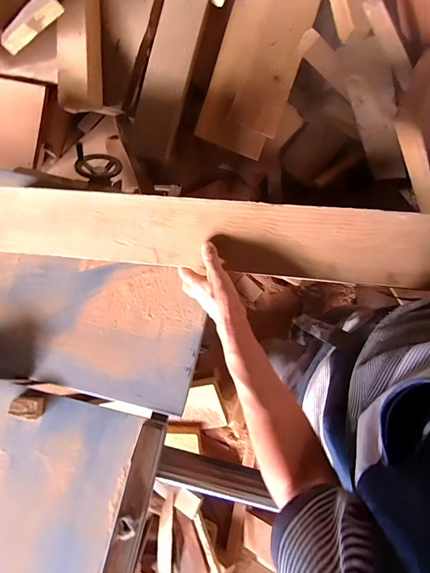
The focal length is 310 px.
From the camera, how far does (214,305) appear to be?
485 mm

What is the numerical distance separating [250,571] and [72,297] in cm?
126.6

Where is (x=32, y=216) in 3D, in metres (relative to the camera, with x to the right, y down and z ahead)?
(-0.330, -0.138, 0.570)

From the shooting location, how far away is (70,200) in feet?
1.821

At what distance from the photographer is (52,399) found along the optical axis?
67.8cm

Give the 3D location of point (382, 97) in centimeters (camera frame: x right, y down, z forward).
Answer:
(54.1, -61.4, 87.9)

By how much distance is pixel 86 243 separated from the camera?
55.5cm

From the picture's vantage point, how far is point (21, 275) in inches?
26.41

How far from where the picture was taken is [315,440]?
0.424 m

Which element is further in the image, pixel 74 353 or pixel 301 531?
pixel 74 353

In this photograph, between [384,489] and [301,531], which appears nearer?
[384,489]

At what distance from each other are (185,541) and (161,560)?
0.087 m

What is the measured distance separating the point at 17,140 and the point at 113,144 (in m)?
0.330

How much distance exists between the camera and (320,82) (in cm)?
104.5

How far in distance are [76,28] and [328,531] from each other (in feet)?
3.768

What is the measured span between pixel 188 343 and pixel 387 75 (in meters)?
0.948

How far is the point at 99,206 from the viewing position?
548 mm

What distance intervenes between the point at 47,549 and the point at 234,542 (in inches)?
36.87

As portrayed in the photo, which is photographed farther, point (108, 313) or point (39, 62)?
point (39, 62)

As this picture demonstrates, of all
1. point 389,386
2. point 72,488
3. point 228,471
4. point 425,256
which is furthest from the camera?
point 228,471

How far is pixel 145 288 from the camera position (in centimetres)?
66.8

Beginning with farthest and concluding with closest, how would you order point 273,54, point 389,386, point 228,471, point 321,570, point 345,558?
point 273,54, point 228,471, point 389,386, point 321,570, point 345,558

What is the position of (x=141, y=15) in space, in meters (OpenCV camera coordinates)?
(-0.224, -0.839, 0.829)
